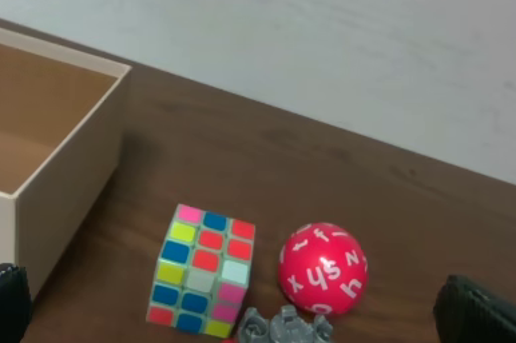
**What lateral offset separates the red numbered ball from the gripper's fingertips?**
right by 6.3 cm

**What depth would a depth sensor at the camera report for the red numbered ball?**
28.5 cm

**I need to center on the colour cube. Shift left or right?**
left

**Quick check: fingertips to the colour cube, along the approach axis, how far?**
12.7 cm

